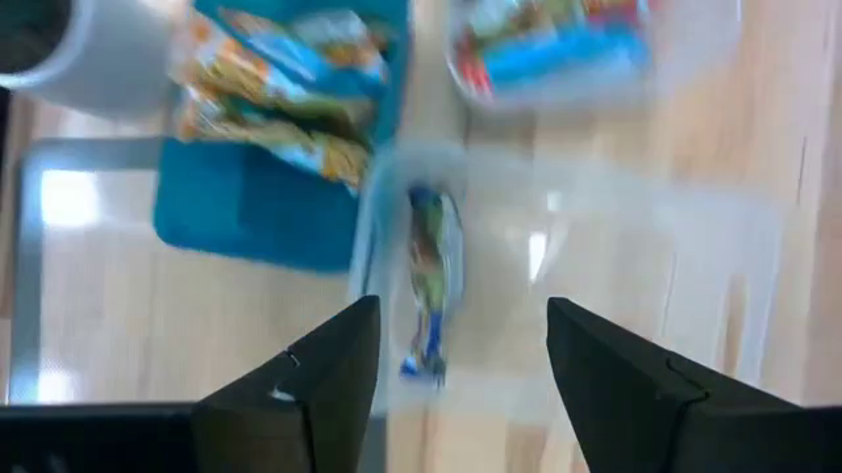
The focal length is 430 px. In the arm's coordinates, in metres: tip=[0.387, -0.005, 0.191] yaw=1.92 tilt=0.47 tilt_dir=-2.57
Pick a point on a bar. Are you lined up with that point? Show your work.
Bar: pixel (428, 276)
Where the gripper would land: (470, 299)
Error right in the image ≈ -0.026 m
Error up in the image ≈ 0.015 m
Image right, in the arm's axes = (cos(yaw), sin(yaw)) = (cos(1.92), sin(1.92)) = (-0.342, 0.940)
Image up, in the arm's axes = (-sin(yaw), cos(yaw)) = (-0.940, -0.342)
Move = error right · image right + error up · image up = -0.026 · (-0.342, 0.940) + 0.015 · (-0.940, -0.342) = (-0.005, -0.030) m
New position = tip + move = (0.387, -0.005) + (-0.005, -0.030) = (0.382, -0.035) m
Distance to move = √((-0.005)² + (-0.030)²) = 0.030 m
Lined up (within 0.02 m)? 0.030 ≥ 0.02, so no
